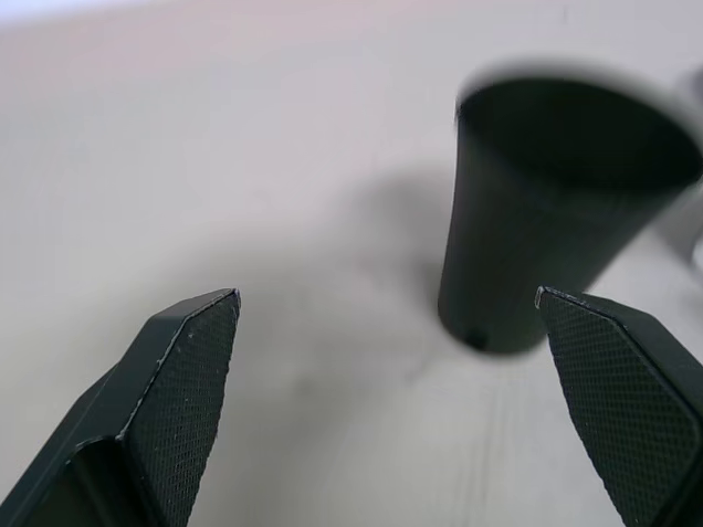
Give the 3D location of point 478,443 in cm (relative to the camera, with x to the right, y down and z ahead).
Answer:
(5.2, 7.5, 18.0)

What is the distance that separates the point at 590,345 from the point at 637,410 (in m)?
0.02

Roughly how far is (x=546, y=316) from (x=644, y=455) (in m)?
0.04

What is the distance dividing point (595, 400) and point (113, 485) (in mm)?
81

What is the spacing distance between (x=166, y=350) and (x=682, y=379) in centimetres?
7.7

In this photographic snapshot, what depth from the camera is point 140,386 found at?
0.06 metres

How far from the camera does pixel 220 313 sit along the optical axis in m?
0.09

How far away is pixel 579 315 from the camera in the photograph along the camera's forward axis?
86 millimetres

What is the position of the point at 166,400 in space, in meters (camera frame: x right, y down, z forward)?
(-0.028, 0.021, 0.065)

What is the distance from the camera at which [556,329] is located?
3.75 inches

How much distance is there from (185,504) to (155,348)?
2.6 cm

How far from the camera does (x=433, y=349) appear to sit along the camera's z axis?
212 mm

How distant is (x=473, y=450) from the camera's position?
17.8 cm

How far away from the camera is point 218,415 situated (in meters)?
0.09

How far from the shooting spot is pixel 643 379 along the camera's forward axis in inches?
2.61

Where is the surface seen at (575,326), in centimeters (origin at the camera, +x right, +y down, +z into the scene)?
(4.5, 1.3, 8.7)

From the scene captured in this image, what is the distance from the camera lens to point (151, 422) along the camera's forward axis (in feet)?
0.20

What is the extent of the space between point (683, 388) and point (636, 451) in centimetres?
1.4
